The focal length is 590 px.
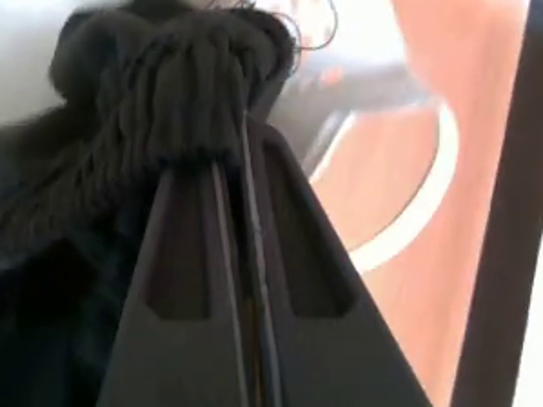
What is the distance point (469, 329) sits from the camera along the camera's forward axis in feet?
2.532

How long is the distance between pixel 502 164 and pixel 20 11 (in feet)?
2.035

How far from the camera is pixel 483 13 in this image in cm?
85.8

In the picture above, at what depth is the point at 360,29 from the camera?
441 mm

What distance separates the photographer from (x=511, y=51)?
2.849 ft

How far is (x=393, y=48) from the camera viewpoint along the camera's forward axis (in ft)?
1.397

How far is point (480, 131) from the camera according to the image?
2.691ft

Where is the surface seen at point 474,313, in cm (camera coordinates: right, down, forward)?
(24.4, 13.2, 78.7)

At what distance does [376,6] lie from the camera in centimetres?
42.7

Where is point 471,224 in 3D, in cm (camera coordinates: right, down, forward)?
(24.4, 2.3, 79.0)

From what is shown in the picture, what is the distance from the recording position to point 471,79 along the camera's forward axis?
831 millimetres

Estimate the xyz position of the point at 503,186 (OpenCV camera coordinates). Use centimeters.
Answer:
(29.0, -2.5, 80.8)

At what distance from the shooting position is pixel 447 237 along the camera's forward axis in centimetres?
77.4
